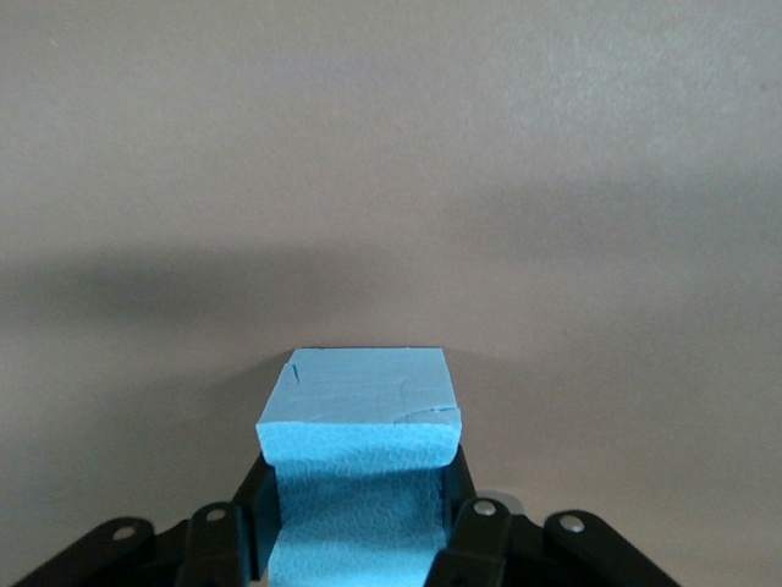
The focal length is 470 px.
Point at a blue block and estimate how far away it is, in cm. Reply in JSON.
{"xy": [359, 427], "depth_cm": 13.5}
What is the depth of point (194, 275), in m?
0.19
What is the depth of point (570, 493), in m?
0.21
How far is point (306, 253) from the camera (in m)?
0.18
